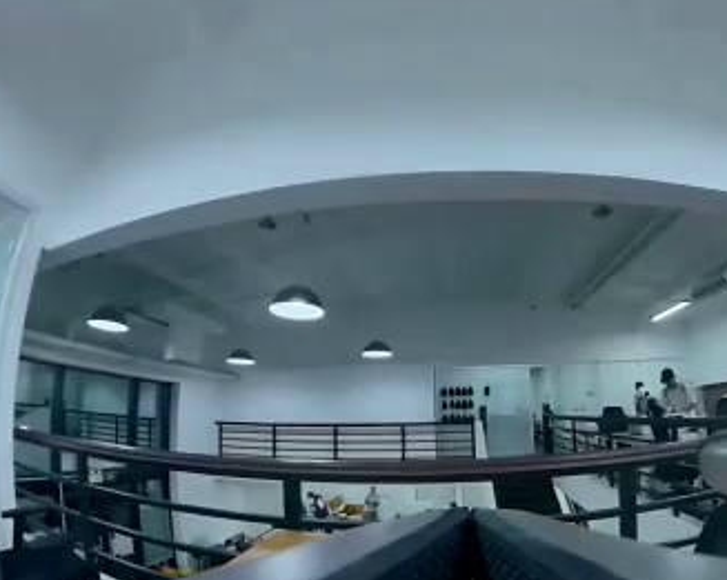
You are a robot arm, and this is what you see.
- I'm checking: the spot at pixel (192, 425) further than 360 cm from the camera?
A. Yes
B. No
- A.
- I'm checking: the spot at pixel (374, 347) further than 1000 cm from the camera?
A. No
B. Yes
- A.
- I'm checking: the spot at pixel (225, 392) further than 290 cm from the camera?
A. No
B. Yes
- B.
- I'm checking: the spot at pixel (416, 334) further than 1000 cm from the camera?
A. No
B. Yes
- A.
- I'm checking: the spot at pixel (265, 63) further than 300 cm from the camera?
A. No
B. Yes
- A.
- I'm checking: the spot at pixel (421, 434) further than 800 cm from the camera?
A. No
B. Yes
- A.
